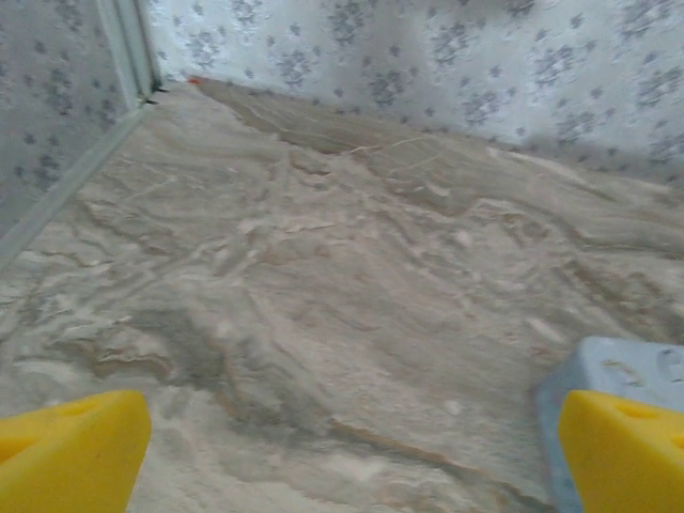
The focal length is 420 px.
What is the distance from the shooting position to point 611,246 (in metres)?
0.420

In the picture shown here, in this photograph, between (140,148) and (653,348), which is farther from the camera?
(140,148)

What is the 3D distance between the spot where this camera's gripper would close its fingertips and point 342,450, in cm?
19.6

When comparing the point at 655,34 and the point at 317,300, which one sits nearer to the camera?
the point at 317,300

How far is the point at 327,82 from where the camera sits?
508mm

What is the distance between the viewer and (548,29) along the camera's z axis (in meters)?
0.419

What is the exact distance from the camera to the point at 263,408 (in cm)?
27.8

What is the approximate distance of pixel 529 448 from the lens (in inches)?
11.15

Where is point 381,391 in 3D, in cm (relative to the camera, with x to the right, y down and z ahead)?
(2.9, 9.5, 29.6)

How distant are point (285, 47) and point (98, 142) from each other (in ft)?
0.774

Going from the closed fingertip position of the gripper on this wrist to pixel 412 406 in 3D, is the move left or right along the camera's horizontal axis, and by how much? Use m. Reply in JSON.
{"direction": "right", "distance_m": 0.049}

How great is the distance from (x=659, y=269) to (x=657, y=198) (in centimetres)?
12.2

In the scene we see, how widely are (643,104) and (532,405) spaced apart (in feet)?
1.205

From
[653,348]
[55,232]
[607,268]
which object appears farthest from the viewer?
[607,268]

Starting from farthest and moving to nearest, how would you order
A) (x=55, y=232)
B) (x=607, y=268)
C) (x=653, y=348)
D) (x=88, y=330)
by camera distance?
(x=607, y=268), (x=55, y=232), (x=88, y=330), (x=653, y=348)

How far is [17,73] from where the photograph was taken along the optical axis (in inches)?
15.05

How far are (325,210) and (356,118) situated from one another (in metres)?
0.168

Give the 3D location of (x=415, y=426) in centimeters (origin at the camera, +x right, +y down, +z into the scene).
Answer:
(5.1, 11.5, 28.3)

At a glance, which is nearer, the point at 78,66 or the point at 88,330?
the point at 88,330

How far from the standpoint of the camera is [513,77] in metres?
0.461

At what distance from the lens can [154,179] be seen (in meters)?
0.401

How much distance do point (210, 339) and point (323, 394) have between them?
91mm

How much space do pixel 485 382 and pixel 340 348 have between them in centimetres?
11.1

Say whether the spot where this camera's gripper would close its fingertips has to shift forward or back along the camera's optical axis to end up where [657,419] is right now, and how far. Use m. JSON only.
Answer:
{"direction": "back", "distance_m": 0.019}

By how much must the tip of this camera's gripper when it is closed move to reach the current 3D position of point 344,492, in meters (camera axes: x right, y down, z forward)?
(0.001, 0.108, 0.159)

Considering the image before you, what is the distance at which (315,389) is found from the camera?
0.291 m

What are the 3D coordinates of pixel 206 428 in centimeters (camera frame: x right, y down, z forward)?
(-8.5, 10.9, 26.6)
